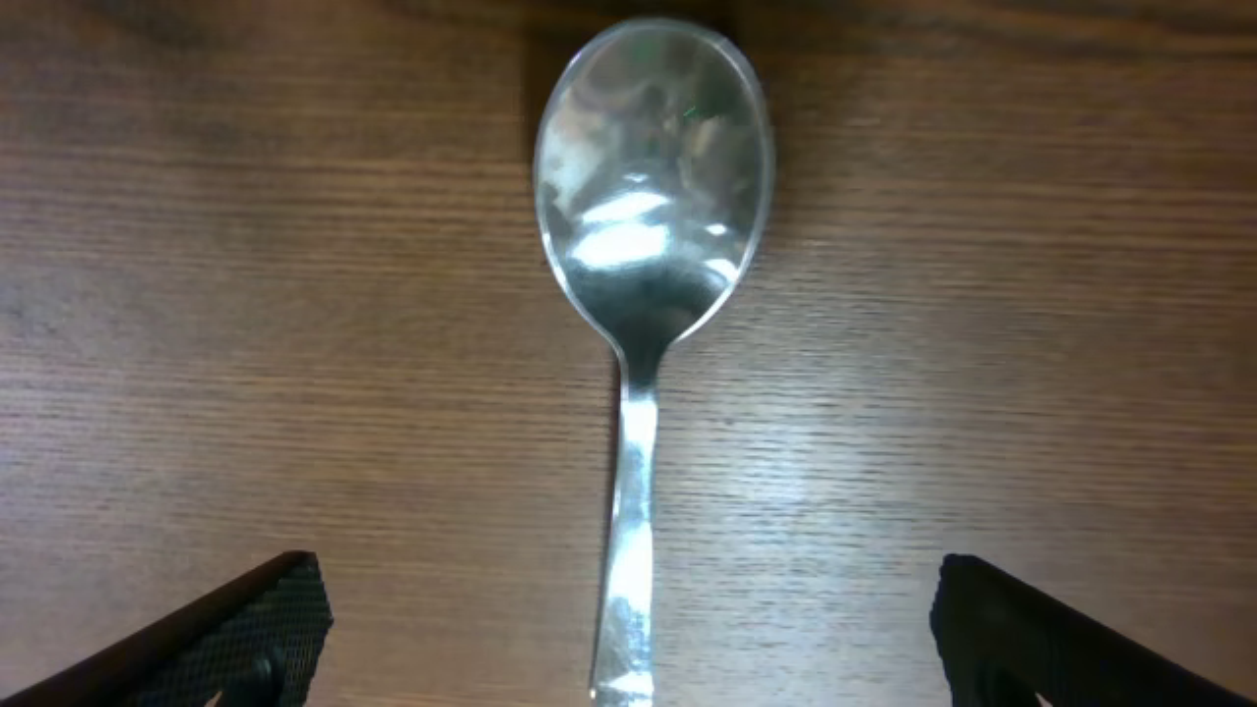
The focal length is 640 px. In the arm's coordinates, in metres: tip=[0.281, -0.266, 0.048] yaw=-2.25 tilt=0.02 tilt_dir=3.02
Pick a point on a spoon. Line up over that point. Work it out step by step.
Spoon: at (653, 163)
Going straight down, the gripper lands at: (621, 400)
Error right in the image ≈ 0.005 m
Error up in the image ≈ 0.054 m
Image right, in the arm's axes = (cos(yaw), sin(yaw)) = (cos(-2.25), sin(-2.25)) = (-0.628, -0.778)
Image up, in the arm's axes = (-sin(yaw), cos(yaw)) = (0.778, -0.628)
Move = error right * image right + error up * image up = 0.005 * (-0.628, -0.778) + 0.054 * (0.778, -0.628) = (0.039, -0.038) m
Target = tip + move = (0.281, -0.266) + (0.039, -0.038) = (0.320, -0.304) m
Distance to move = sqrt(0.039^2 + (-0.038)^2) = 0.054 m
Lined up already (within 0.02 m)? 0.054 >= 0.02, so no
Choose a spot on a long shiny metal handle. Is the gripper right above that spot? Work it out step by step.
Long shiny metal handle: at (631, 668)
Going straight down, the gripper lands at: (621, 400)
Error right in the image ≈ 0.003 m
Error up in the image ≈ -0.088 m
Image right, in the arm's axes = (cos(yaw), sin(yaw)) = (cos(-2.25), sin(-2.25)) = (-0.628, -0.778)
Image up, in the arm's axes = (-sin(yaw), cos(yaw)) = (0.778, -0.628)
Move = error right * image right + error up * image up = 0.003 * (-0.628, -0.778) + (-0.088) * (0.778, -0.628) = (-0.070, 0.053) m
Target = tip + move = (0.281, -0.266) + (-0.070, 0.053) = (0.211, -0.213) m
Distance to move = sqrt((-0.070)^2 + 0.053^2) = 0.088 m
Lined up (within 0.02 m)? 0.088 >= 0.02, so no
